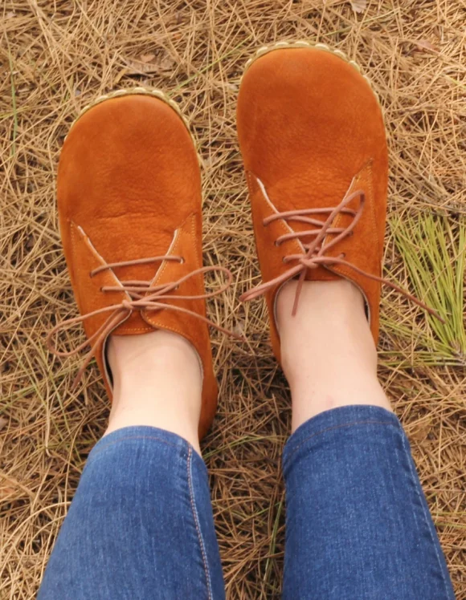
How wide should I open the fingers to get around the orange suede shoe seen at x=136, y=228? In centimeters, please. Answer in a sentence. The real width of the orange suede shoe seen at x=136, y=228 is roughly 9.9 cm.
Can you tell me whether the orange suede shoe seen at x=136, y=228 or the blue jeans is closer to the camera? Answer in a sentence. Of the orange suede shoe seen at x=136, y=228 and the blue jeans, the shallower in depth is the blue jeans.
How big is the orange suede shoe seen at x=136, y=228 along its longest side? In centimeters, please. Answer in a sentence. The span of the orange suede shoe seen at x=136, y=228 along its longest direction is 25.3 cm.
